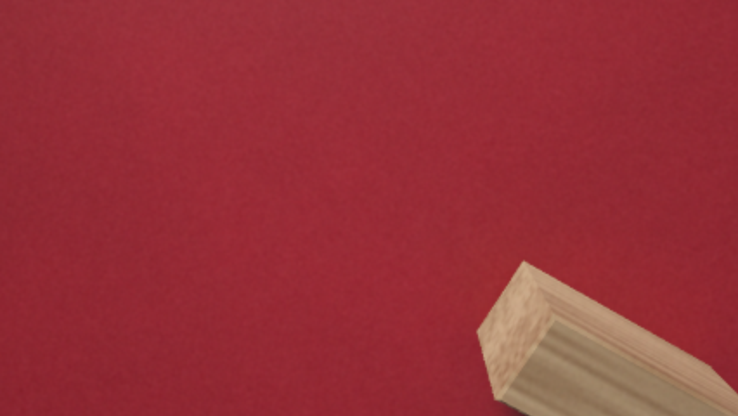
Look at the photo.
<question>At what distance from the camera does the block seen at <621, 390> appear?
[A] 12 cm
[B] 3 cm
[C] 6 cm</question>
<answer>[A] 12 cm</answer>
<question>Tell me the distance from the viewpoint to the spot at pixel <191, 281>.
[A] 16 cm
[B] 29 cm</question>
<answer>[A] 16 cm</answer>
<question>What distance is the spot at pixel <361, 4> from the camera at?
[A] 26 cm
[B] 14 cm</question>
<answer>[B] 14 cm</answer>
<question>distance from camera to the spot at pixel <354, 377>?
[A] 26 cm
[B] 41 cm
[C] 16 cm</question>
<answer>[C] 16 cm</answer>
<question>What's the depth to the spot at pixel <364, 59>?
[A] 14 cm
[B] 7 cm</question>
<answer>[A] 14 cm</answer>
